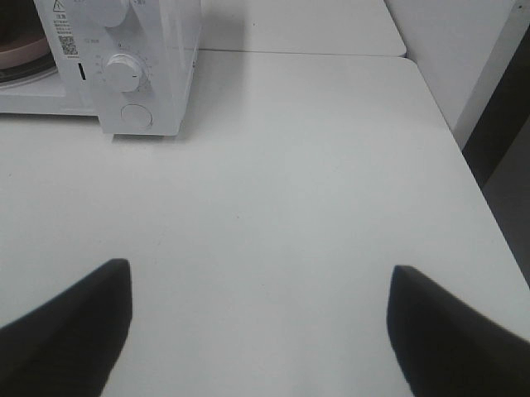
Will moving the gripper forward by 20 cm undershoot the microwave at (109, 59) at the fingertips? Answer: Yes
If the goal is to widen the gap to the dial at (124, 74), should the gripper travel up or down in the image? Answer: Down
Would the gripper fingertips be able to reach the round button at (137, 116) by moving at most 30 cm in a straight line? Answer: No
Tell me if the dial is on the left or right side of the fingertips as seen in the image. Answer: Left
With this view, which vertical direction should the gripper go to avoid bumping into the microwave at (109, 59)? Answer: Down
